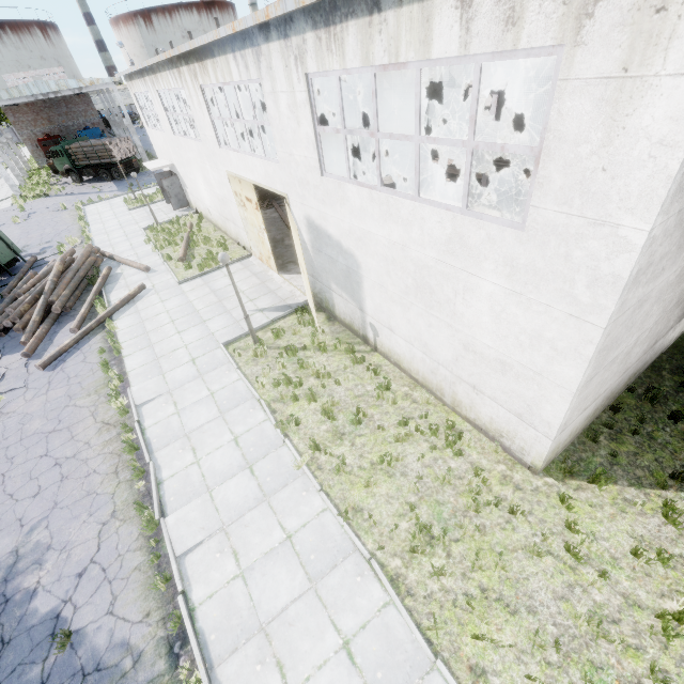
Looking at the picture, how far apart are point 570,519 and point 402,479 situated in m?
3.13

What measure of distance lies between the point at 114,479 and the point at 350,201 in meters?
8.90

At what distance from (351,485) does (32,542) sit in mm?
7077

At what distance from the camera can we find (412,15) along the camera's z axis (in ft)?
15.9

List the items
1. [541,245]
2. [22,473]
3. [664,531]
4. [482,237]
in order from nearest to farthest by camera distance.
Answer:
1. [541,245]
2. [482,237]
3. [664,531]
4. [22,473]

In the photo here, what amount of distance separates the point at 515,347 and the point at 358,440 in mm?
4218

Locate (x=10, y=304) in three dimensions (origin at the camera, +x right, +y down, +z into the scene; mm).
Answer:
(-14577, -1667, 15023)

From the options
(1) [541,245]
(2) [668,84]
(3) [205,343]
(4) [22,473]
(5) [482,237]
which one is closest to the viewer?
(2) [668,84]

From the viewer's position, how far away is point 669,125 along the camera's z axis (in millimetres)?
3270

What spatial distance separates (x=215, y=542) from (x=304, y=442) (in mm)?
2744

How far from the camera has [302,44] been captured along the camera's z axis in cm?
703

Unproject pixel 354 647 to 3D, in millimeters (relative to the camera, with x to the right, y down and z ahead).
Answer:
(197, 4890, 5480)

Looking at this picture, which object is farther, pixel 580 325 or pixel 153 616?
pixel 153 616

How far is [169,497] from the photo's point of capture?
25.8 feet

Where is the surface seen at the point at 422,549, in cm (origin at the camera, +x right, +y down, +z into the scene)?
(146, 375, 618)

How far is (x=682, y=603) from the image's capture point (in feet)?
17.6

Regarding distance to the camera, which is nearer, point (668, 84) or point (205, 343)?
point (668, 84)

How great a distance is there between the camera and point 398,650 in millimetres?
5387

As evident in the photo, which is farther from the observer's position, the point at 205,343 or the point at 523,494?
the point at 205,343

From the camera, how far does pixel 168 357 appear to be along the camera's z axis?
11883 mm

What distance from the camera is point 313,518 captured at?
7.09 meters

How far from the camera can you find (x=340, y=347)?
36.4ft

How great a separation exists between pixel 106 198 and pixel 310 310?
28802mm
